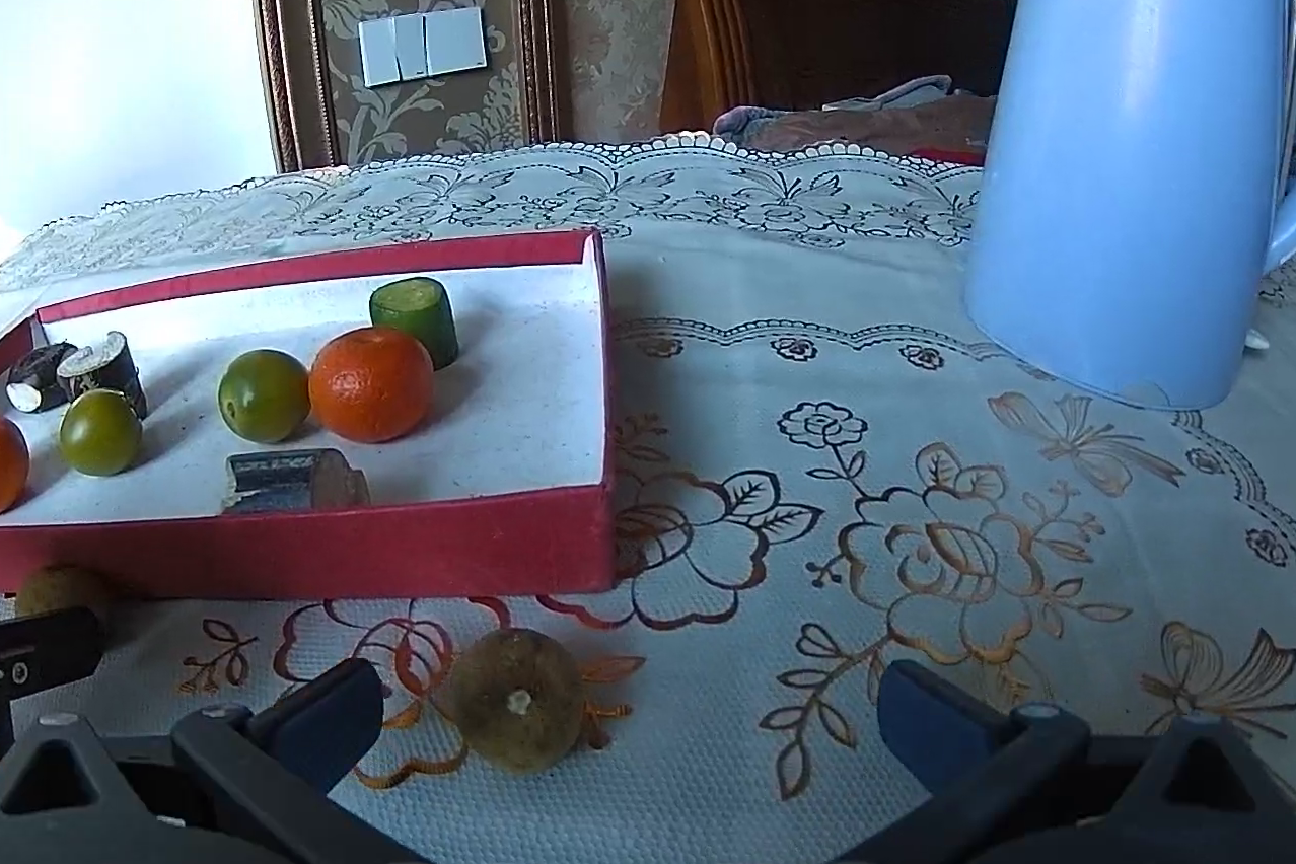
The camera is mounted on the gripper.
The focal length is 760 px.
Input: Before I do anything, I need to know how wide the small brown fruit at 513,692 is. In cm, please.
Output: 2.9 cm
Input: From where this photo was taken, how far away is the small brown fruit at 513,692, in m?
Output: 0.141 m
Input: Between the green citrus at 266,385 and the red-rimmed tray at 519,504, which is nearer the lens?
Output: The red-rimmed tray
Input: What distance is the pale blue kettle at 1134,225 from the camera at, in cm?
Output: 23.6 cm
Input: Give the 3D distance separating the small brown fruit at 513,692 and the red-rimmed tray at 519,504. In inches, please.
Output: 1.8 in
